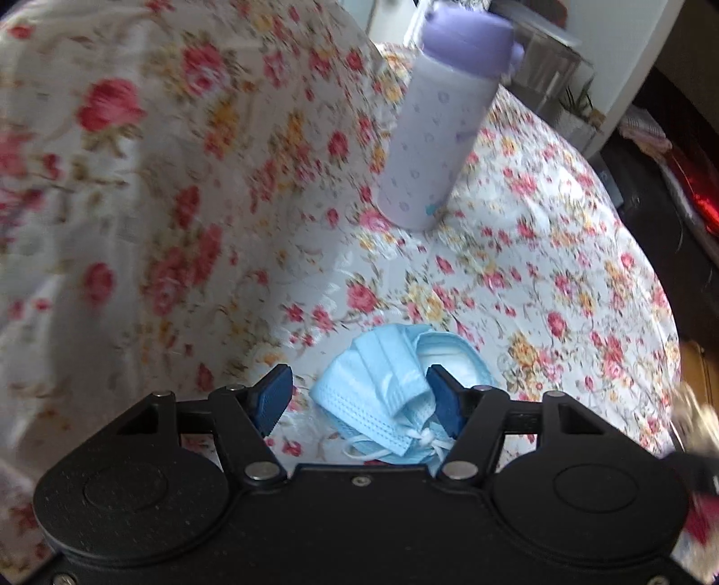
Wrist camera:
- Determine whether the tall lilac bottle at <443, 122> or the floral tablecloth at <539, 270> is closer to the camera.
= tall lilac bottle
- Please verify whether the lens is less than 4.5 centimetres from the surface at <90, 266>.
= no
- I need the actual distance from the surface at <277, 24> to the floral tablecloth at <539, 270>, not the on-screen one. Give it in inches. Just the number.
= 11.6
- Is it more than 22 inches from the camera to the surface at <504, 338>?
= no
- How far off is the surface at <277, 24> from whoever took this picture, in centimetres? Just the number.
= 15.5
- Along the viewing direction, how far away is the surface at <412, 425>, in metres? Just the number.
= 0.117
